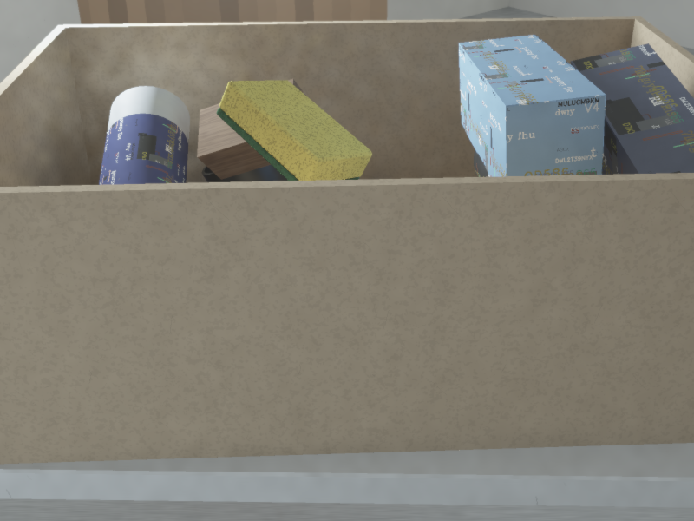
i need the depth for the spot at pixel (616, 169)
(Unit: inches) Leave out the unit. 25.7
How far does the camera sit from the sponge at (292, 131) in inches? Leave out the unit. 25.3
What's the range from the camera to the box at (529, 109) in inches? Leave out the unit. 23.1
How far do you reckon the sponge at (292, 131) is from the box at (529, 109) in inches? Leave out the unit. 7.0
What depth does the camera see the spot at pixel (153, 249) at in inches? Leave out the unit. 21.2
